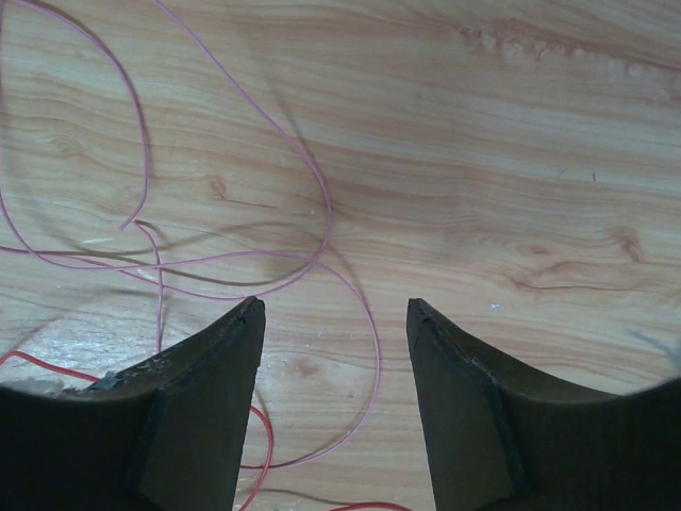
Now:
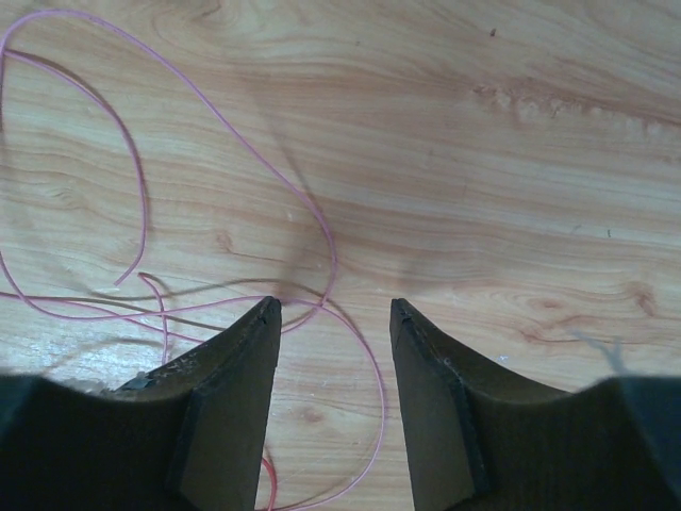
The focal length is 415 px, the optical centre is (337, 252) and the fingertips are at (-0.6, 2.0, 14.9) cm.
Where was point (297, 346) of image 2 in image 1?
[292, 296]
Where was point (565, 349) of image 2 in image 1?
[554, 296]
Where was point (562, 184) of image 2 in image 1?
[547, 127]
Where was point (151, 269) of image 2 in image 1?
[147, 217]
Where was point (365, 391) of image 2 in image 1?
[360, 341]
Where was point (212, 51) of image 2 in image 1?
out of view
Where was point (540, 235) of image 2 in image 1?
[527, 179]
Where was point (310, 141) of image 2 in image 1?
[300, 83]
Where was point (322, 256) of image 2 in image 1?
[315, 202]
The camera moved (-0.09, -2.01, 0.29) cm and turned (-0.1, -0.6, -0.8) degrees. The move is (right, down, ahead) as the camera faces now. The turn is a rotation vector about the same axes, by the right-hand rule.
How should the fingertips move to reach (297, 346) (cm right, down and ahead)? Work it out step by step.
In image 1: (292, 296)
Lens distortion: small
With the camera's turn undone = (292, 296) rotated by (0.1, 0.6, 0.8) degrees = (296, 295)
Disparity in y = 295 − 346 = -51 px
Pixels from centre = 295 − 252 = 43 px
Depth = (focal length × move down − pixels from centre × move ahead) / disparity = (415 × (-2.01) − 43 × 0.29) / (-51) = (-834.15 − 12.47) / (-51) = -846.62 / (-51) = 16.6 cm
Right of the camera = (x − centre x) × depth / focal length = (297 − 337) × 16.6 / 415 = -1.6 cm
Down from the camera = (y − centre y) × depth / focal length = (346 − 252) × 16.6 / 415 = 3.8 cm
From the fingertips = (right, down, depth) − fingertips = (-1.6, 3.8, 16.6) − (-0.6, 2.0, 14.9) = (-1.0, 1.8, 1.7) cm
Between the fingers? no
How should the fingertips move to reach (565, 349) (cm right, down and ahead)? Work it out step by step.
In image 1: (554, 296)
Lens distortion: small
With the camera's turn undone = (554, 296) rotated by (0.1, 0.6, 0.8) degrees = (559, 299)
Disparity in y = 299 − 349 = -50 px
Pixels from centre = 299 − 252 = 47 px
Depth = (focal length × move down − pixels from centre × move ahead) / disparity = (415 × (-2.01) − 47 × 0.29) / (-50) = (-834.15 − 13.63) / (-50) = -847.78 / (-50) = 17.0 cm
Right of the camera = (x − centre x) × depth / focal length = (565 − 337) × 17.0 / 415 = 9.3 cm
Down from the camera = (y − centre y) × depth / focal length = (349 − 252) × 17.0 / 415 = 4.0 cm
From the fingertips = (right, down, depth) − fingertips = (9.3, 4.0, 17.0) − (-0.6, 2.0, 14.9) = (9.9, 2.0, 2.1) cm
Between the fingers? no
